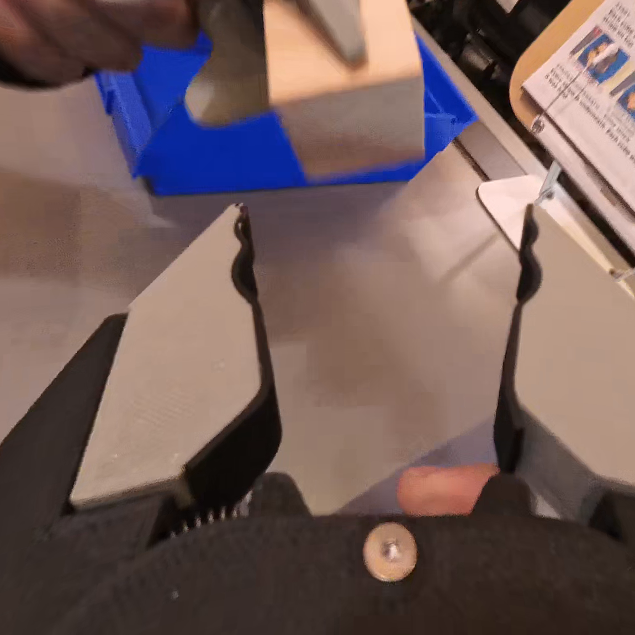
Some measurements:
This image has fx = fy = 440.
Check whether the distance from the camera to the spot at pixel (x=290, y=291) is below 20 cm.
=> No
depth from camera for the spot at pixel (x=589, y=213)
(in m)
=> Close to 1.069 m.
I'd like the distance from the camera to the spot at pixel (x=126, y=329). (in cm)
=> 9.3 cm from the camera.
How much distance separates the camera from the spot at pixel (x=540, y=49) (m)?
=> 0.380 m.
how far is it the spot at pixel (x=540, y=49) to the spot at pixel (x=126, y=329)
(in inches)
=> ~18.5 in
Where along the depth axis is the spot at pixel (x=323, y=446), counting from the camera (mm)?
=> It's 299 mm away.
